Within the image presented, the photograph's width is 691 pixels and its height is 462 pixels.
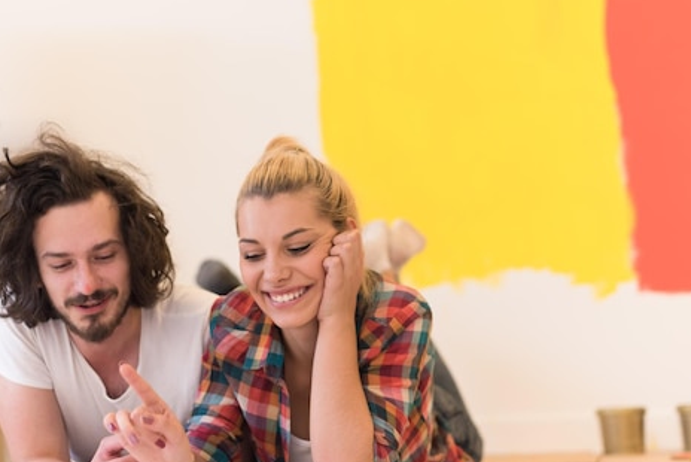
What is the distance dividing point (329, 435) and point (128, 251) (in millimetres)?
417

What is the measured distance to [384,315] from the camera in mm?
1785

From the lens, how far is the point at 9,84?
351cm

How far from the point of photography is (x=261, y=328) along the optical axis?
180cm

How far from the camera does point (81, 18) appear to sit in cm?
352

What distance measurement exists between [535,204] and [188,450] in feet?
6.13

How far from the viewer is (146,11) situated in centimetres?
350

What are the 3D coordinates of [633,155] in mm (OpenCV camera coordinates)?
(750, -196, 3258)

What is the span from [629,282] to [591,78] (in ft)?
1.79

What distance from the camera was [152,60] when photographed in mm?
3480

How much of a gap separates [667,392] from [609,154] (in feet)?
2.08

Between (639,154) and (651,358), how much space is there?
20.9 inches

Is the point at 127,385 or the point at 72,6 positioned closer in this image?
the point at 127,385

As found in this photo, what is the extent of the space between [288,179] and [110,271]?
298mm

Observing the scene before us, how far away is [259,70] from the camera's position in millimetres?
3447

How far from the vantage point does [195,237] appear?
3.43 m

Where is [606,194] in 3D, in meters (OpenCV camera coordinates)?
(0.68, -0.10, 3.27)

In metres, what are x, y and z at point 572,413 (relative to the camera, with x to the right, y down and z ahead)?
(0.59, 0.48, 3.26)

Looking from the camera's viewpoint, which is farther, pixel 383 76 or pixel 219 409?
pixel 383 76

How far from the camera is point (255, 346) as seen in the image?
1.79 m

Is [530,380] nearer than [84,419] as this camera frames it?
No
